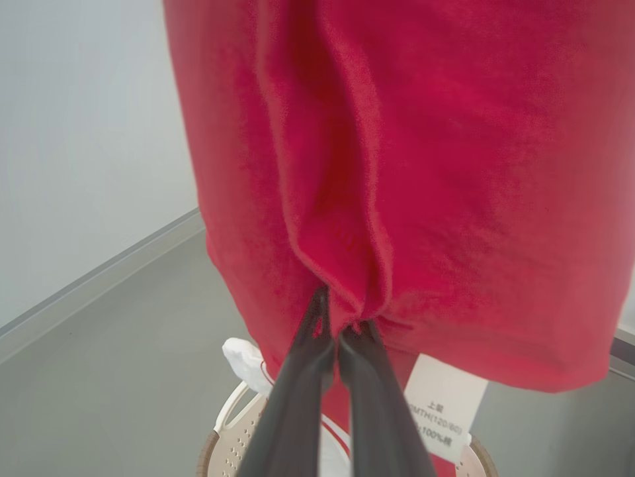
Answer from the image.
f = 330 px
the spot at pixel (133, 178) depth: 28.4in
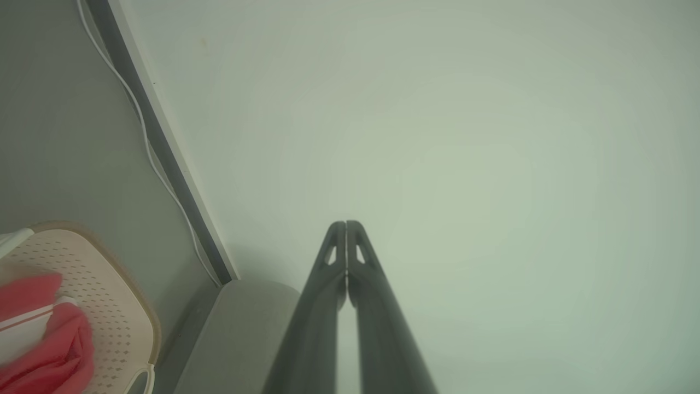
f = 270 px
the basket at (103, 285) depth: 15.3in
